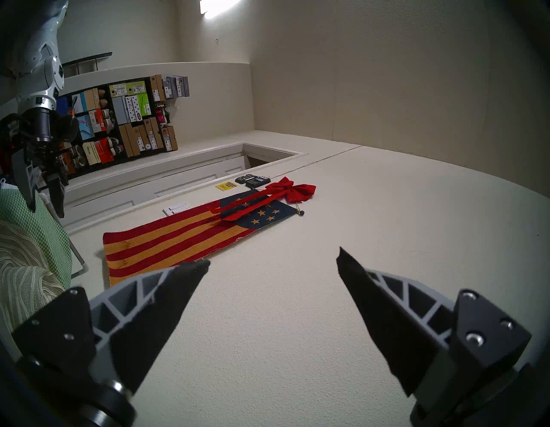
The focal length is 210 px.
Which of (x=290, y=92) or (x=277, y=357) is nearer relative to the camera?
(x=277, y=357)

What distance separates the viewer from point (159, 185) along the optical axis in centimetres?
175.0

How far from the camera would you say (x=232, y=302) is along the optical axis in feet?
1.703

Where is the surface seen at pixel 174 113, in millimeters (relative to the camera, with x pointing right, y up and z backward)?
(-1063, 1036, -2159)

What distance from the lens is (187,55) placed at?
3727 mm

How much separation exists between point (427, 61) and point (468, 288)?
5.322 ft

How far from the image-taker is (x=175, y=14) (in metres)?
3.511

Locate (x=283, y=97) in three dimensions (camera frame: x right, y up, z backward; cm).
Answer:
(13.5, 133.9, -243.8)

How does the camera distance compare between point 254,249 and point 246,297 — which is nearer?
point 246,297

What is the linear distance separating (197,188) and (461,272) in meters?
1.221

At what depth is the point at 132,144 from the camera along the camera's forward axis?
5.915ft

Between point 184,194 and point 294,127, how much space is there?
1790 millimetres

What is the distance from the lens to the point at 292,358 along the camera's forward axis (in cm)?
39.0

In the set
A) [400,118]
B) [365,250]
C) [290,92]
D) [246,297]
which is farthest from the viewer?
[290,92]

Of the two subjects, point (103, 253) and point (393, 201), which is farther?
point (393, 201)

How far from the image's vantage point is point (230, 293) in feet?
1.788

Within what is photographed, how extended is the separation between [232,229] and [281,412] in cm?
58.7

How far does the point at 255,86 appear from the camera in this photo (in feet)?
8.909

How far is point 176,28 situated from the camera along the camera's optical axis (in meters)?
3.657

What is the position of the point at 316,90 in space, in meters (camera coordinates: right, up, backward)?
(0.465, 1.220, -2.072)

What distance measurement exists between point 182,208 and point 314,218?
2.003 ft

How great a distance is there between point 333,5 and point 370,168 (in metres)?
1.580

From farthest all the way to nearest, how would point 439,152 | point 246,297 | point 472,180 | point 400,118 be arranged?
point 400,118 > point 439,152 > point 472,180 > point 246,297
